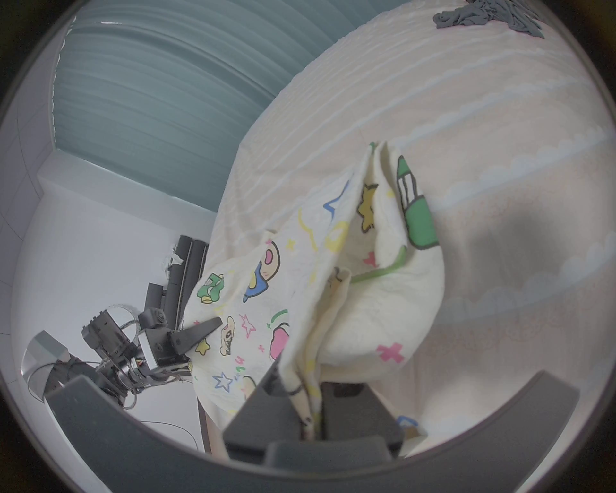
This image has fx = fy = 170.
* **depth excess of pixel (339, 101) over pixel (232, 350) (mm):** 65
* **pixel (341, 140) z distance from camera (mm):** 203
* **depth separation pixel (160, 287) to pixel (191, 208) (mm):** 467
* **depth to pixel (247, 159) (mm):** 599
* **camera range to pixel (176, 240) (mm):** 1659
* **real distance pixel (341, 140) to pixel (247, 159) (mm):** 528
